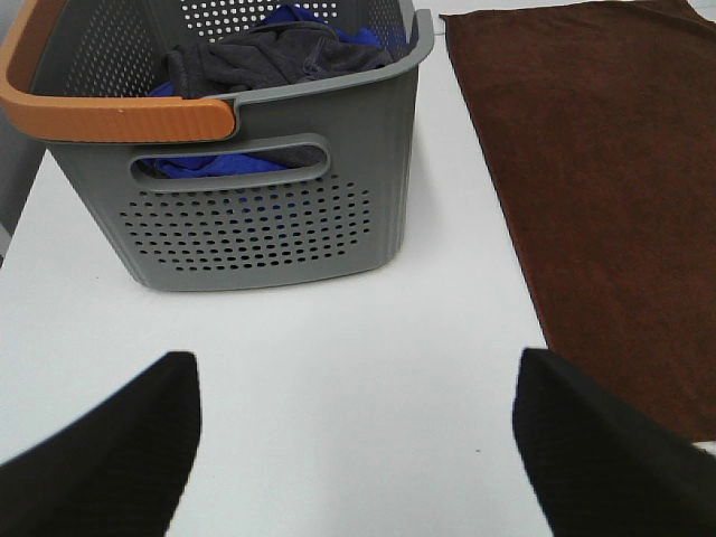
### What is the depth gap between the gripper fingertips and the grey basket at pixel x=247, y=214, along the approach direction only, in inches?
10.2

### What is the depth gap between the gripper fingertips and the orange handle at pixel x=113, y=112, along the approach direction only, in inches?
8.2

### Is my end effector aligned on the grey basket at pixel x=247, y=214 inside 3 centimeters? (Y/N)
N

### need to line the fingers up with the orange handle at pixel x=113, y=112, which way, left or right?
left

